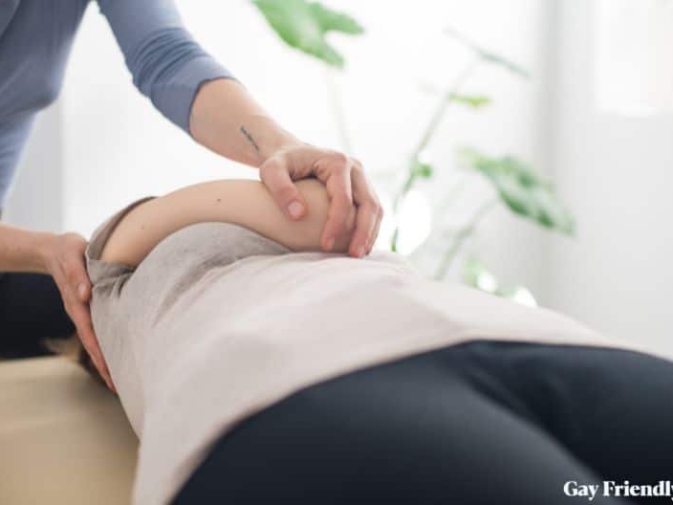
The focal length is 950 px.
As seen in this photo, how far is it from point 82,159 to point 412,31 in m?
1.32

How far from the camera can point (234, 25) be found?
3.00m

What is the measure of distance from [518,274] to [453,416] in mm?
3267

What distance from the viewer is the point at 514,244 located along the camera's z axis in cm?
384

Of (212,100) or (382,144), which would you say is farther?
(382,144)

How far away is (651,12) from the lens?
11.3 feet

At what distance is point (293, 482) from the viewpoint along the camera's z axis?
663 mm

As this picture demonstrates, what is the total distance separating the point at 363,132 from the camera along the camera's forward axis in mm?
3379

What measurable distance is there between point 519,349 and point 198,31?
2.36 metres

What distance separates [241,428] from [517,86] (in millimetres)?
3224

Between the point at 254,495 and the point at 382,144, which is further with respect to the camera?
the point at 382,144

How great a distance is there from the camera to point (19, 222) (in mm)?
2734

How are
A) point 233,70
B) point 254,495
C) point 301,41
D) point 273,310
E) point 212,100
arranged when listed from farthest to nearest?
point 233,70 > point 301,41 > point 212,100 > point 273,310 > point 254,495

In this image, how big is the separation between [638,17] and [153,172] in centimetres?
188

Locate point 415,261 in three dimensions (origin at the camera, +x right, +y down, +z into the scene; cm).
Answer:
(30, 3, 358)

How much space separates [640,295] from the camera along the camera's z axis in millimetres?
3427

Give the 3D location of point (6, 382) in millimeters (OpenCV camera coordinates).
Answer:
(-552, 217, 1591)

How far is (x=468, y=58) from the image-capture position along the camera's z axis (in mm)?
3564

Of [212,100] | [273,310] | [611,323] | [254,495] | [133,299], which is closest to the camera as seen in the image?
[254,495]

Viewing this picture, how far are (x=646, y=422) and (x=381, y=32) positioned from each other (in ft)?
9.07

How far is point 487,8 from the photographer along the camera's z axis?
360 centimetres

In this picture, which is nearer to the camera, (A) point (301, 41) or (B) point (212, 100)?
(B) point (212, 100)

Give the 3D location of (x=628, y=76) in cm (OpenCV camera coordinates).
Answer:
(109, -66, 357)
